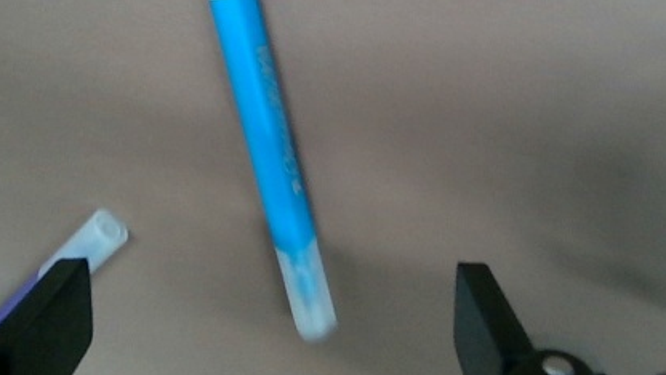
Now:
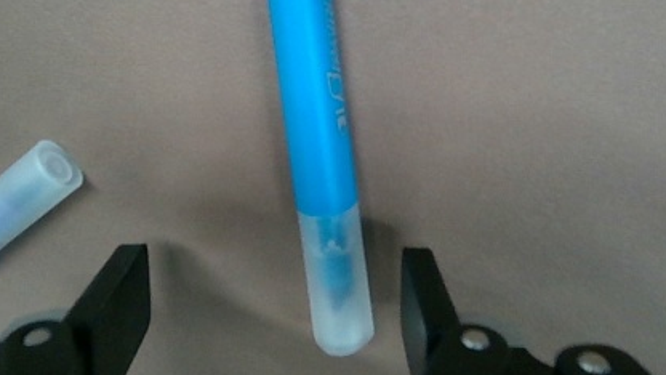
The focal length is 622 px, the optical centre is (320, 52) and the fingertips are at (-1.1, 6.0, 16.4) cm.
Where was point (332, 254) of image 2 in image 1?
[301, 274]
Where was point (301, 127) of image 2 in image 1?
[271, 194]
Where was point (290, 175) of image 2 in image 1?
[267, 224]
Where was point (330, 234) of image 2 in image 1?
[298, 261]
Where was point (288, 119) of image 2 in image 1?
[261, 187]
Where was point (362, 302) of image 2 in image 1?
[325, 305]
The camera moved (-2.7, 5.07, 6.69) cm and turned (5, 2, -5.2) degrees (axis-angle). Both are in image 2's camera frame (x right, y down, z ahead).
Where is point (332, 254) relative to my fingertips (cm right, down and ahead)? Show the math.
Same point in image 1: (301, 274)
Lens distortion: small
Without the rotation = (301, 274) rotated by (-5, -2, 5.2) degrees = (255, 334)
Disparity in y = 334 - 254 = 80 px
Pixels from centre = 334 - 52 = 282 px
Depth = (focal length · move down - pixels from centre · move ahead) / disparity = (622 · 5.07 - 282 · 6.69) / 80 = (3153.54 - 1886.58) / 80 = 1266.96 / 80 = 15.8 cm
Right of the camera = (x - centre x) · depth / focal length = (332 - 320) · 15.8 / 622 = 0.3 cm
Down from the camera = (y - centre y) · depth / focal length = (254 - 52) · 15.8 / 622 = 5.1 cm
From the fingertips = (right, down, depth) - fingertips = (0.3, 5.1, 15.8) - (-1.1, 6.0, 16.4) = (1.4, -0.9, -0.6) cm
Would the fingertips close on that exact spot? yes
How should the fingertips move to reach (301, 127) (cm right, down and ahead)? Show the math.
Same point in image 1: (271, 194)
Lens distortion: small
Without the rotation = (271, 194) rotated by (-5, -2, 5.2) degrees = (232, 247)
Disparity in y = 247 - 127 = 120 px
Pixels from centre = 247 - 52 = 195 px
Depth = (focal length · move down - pixels from centre · move ahead) / disparity = (622 · 5.07 - 195 · 6.69) / 120 = (3153.54 - 1304.55) / 120 = 1848.99 / 120 = 15.4 cm
Right of the camera = (x - centre x) · depth / focal length = (301 - 320) · 15.4 / 622 = -0.5 cm
Down from the camera = (y - centre y) · depth / focal length = (127 - 52) · 15.4 / 622 = 1.9 cm
From the fingertips = (right, down, depth) - fingertips = (-0.5, 1.9, 15.4) - (-1.1, 6.0, 16.4) = (0.6, -4.1, -1.0) cm
Would the fingertips close on that exact spot? no
